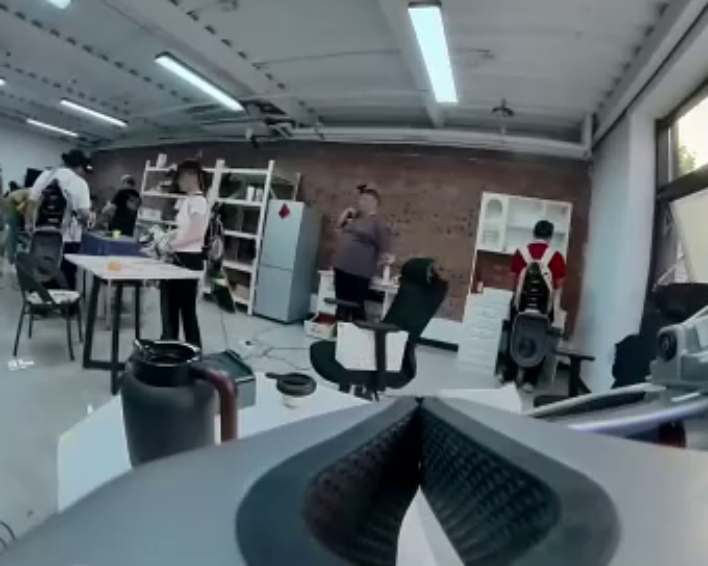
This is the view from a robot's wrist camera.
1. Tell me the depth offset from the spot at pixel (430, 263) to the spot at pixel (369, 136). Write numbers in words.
six feet
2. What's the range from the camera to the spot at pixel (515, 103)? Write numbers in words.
nine feet
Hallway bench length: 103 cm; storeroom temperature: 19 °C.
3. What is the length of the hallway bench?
103 cm
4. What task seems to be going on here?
Several people are standing around a workshop-like room, some wearing backpack-like gear, but the exact task isn't clear.
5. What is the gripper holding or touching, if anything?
Nothing that can be clearly seen
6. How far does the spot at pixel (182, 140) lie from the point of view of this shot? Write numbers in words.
seventeen feet
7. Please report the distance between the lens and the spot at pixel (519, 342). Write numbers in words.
eight feet
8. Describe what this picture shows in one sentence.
A wide view of a room with a brick wall, where several people stand among tables, white shelves, a fridge and a black office chair, with a dark jug on a table in the foreground.
